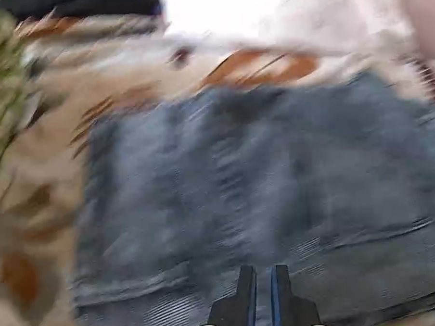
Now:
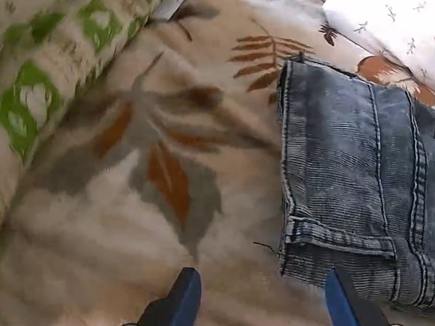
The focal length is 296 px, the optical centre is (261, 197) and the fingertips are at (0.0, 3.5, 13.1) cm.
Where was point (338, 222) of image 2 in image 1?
[118, 272]
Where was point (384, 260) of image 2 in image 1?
[172, 292]
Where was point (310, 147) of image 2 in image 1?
[102, 206]
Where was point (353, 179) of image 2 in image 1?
[145, 219]
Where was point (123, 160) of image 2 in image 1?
out of view
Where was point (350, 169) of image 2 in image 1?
[142, 209]
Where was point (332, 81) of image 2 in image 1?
[126, 126]
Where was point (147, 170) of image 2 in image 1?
[2, 275]
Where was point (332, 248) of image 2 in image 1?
[106, 301]
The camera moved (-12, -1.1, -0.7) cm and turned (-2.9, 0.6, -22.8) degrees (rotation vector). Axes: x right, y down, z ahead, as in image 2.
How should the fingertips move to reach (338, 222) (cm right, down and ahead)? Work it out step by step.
In image 1: (118, 272)
Lens distortion: too large to triangulate
Depth ≈ 14.3 cm
Right of the camera = (x − centre x) × depth / focal length = (338 − 261) × 14.3 / 296 = 3.7 cm
Down from the camera = (y − centre y) × depth / focal length = (222 − 197) × 14.3 / 296 = 1.2 cm
Offset = (right, down, depth) − fingertips = (3.7, 1.2, 14.3) − (0.0, 3.5, 13.1) = (3.7, -2.3, 1.2) cm
Between the fingers? no
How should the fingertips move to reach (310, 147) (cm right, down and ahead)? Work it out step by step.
In image 1: (102, 206)
Lens distortion: too large to triangulate
Depth ≈ 16.3 cm
Right of the camera = (x − centre x) × depth / focal length = (310 − 261) × 16.3 / 296 = 2.7 cm
Down from the camera = (y − centre y) × depth / focal length = (147 − 197) × 16.3 / 296 = -2.8 cm
Offset = (right, down, depth) − fingertips = (2.7, -2.8, 16.3) − (0.0, 3.5, 13.1) = (2.7, -6.3, 3.2) cm
Between the fingers? no
